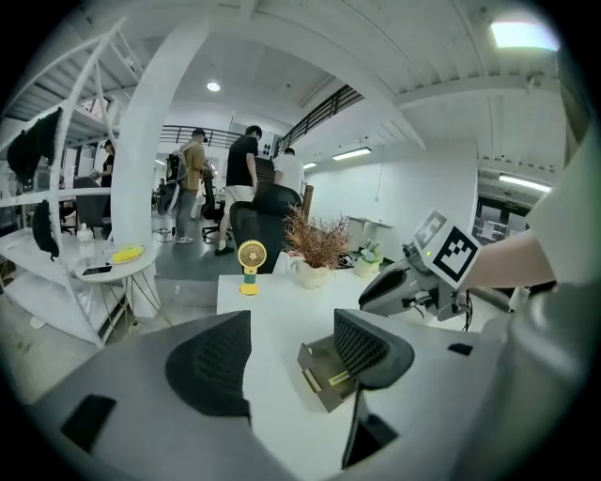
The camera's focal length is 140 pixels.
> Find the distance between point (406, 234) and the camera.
235 centimetres.
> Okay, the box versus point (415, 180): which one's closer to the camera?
The box.
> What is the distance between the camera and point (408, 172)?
222 centimetres.
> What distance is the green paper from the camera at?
Not visible.
